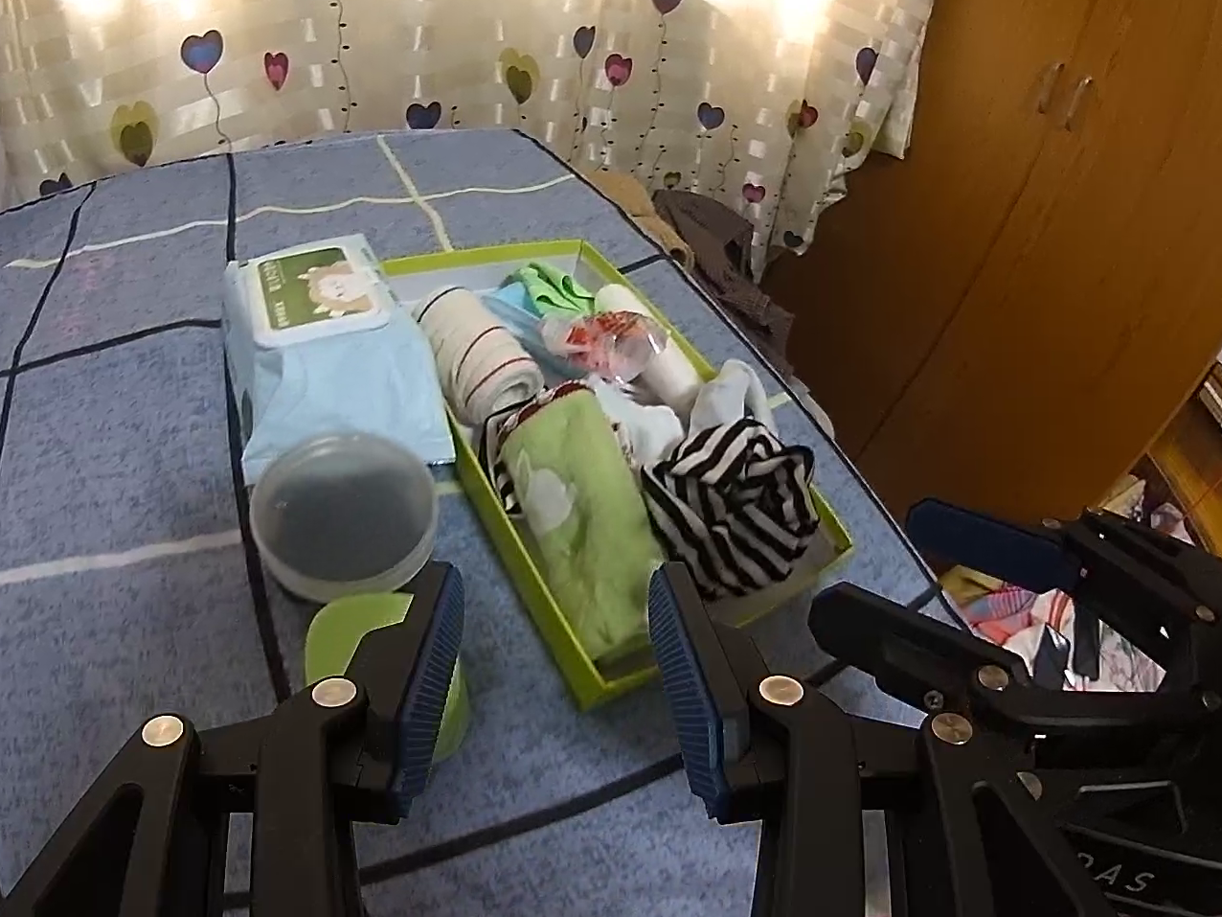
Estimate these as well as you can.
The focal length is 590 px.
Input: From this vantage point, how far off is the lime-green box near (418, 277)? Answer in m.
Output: Roughly 0.367 metres.
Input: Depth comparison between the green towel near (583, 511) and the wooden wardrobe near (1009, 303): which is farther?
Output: My answer is the wooden wardrobe.
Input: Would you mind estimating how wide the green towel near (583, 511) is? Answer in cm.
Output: About 4.8 centimetres.
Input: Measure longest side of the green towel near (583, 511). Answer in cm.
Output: That's around 10.4 centimetres.
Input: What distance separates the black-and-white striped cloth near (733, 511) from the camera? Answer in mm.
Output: It's 234 millimetres away.
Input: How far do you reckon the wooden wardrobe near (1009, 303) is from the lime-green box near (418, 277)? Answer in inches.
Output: Looks like 35.3 inches.
